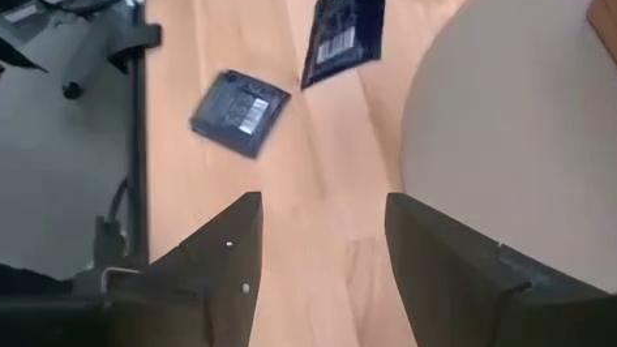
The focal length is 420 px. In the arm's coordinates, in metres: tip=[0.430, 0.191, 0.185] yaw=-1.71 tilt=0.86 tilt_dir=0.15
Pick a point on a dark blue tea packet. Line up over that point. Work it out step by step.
Dark blue tea packet: pixel (238, 111)
Where the gripper would land: (396, 292)
Error right in the image ≈ -0.117 m
Error up in the image ≈ 0.149 m
Image right, in the arm's axes = (cos(yaw), sin(yaw)) = (cos(-1.71), sin(-1.71)) = (-0.139, -0.990)
Image up, in the arm's axes = (-sin(yaw), cos(yaw)) = (0.990, -0.139)
Move = error right * image right + error up * image up = -0.117 * (-0.139, -0.990) + 0.149 * (0.990, -0.139) = (0.164, 0.095) m
New position = tip + move = (0.430, 0.191) + (0.164, 0.095) = (0.594, 0.286) m
Length of the move = sqrt(0.164^2 + 0.095^2) = 0.190 m
Already lined up (within 0.02 m)? 0.190 >= 0.02, so no
